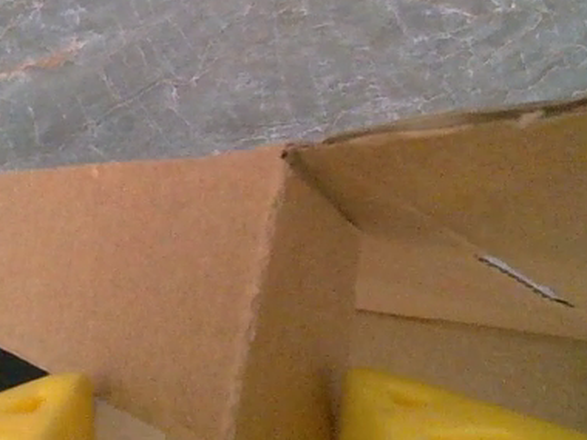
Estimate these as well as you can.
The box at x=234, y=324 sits 25 millimeters from the gripper's fingertips.
